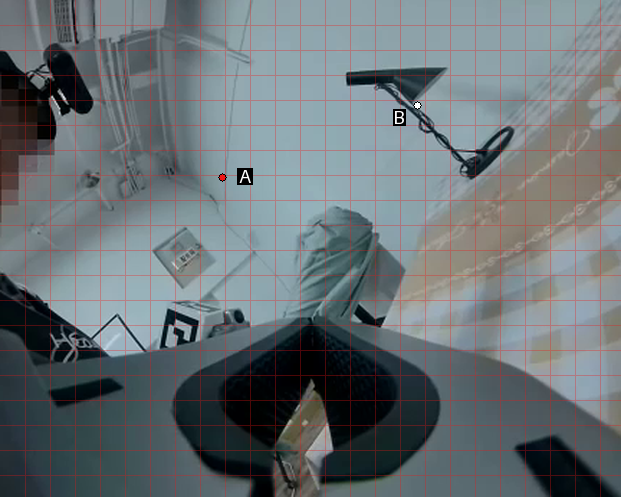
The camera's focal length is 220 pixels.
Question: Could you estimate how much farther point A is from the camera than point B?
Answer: 1334 mm

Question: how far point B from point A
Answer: 1930 mm

